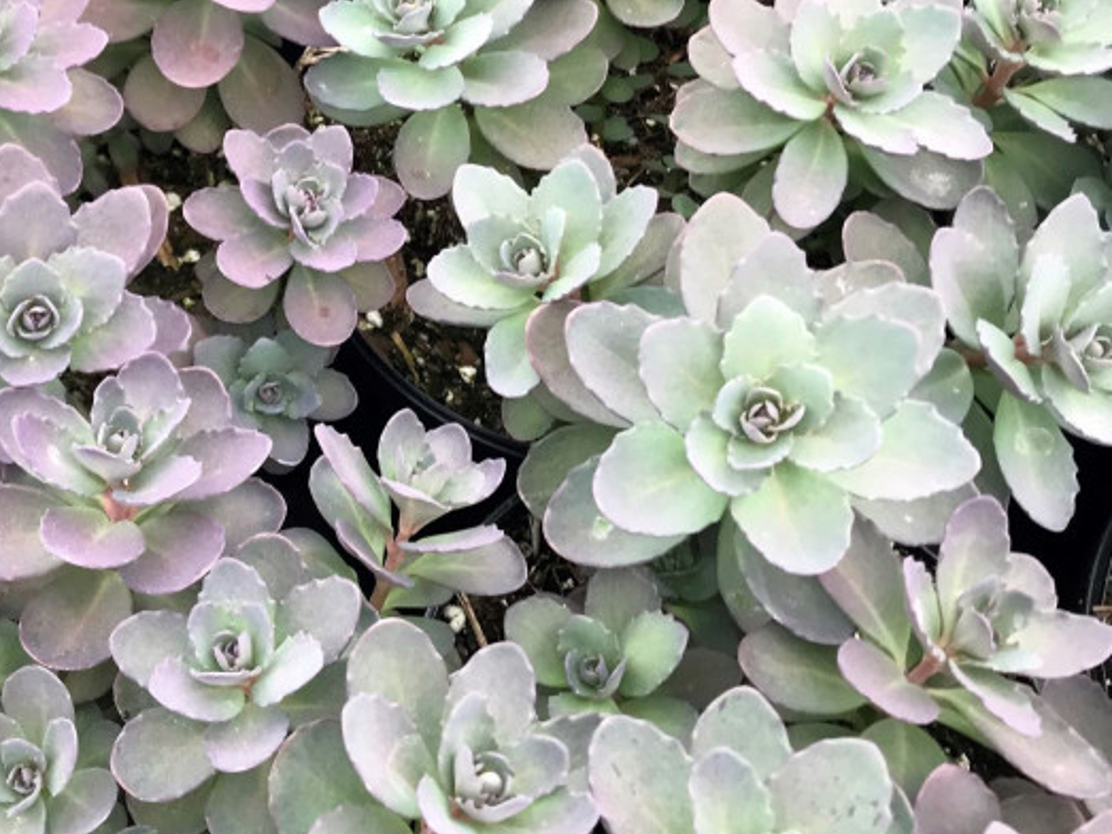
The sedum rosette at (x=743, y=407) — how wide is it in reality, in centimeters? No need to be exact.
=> about 7 cm
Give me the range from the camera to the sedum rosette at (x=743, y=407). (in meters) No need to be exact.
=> about 0.32 m
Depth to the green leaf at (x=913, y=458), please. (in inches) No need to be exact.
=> about 13 in
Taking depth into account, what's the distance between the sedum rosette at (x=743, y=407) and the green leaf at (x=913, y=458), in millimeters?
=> about 30 mm
